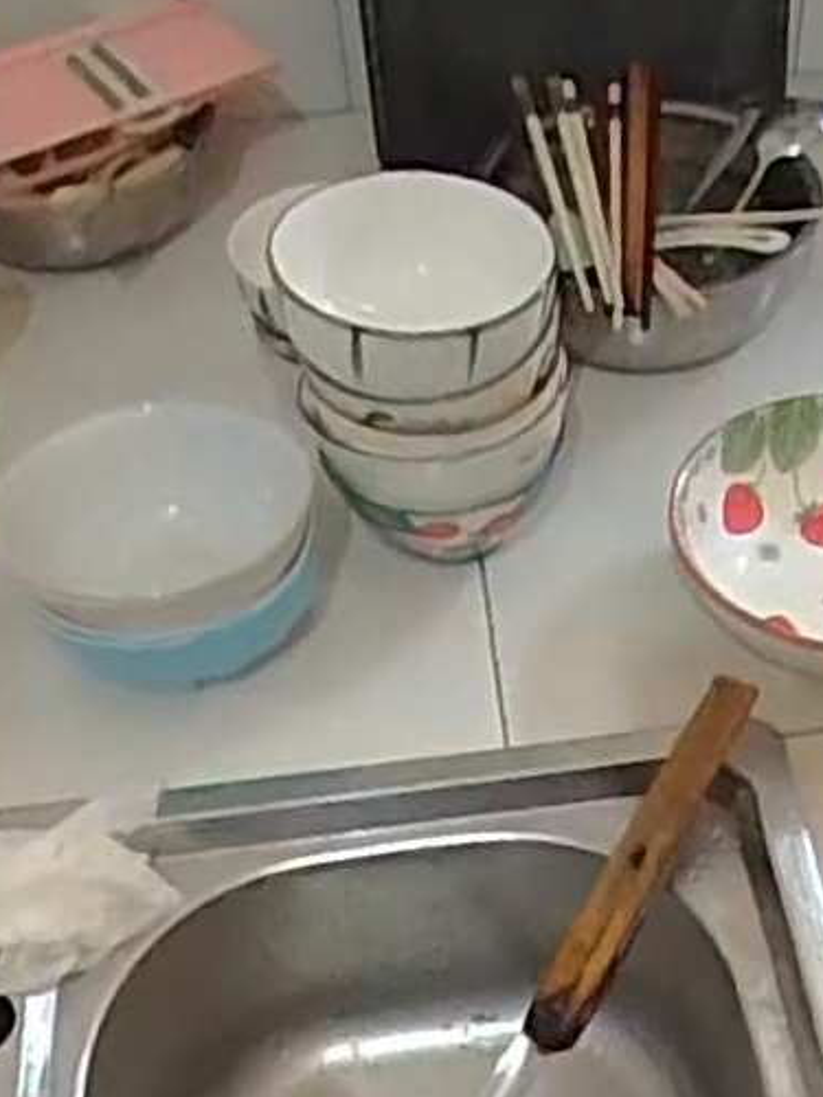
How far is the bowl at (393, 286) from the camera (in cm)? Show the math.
Opposite edges: (272, 281), (555, 281)
Actual size ~ 12.9 cm
Apparent size = 555 - 272 = 283 px
Focal length ~ 1510 px
Distance from the camera = focal length * actual size / apparent size = 1510 * 12.9 / 283 = 68.8 cm
